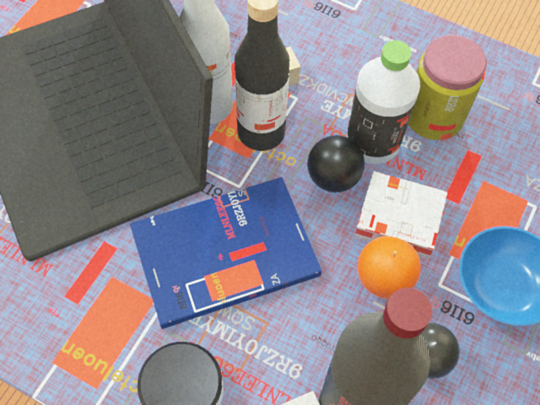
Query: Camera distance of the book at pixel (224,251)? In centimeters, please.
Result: about 80.9 centimetres
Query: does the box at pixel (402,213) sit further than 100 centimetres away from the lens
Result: no
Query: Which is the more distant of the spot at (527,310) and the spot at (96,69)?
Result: the spot at (96,69)
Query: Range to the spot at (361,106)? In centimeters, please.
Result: about 80.4 centimetres
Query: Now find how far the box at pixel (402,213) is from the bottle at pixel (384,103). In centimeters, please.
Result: about 12.8 centimetres
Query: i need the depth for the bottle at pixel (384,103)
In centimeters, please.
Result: about 77.8 centimetres
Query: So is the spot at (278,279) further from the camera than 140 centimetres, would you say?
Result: no
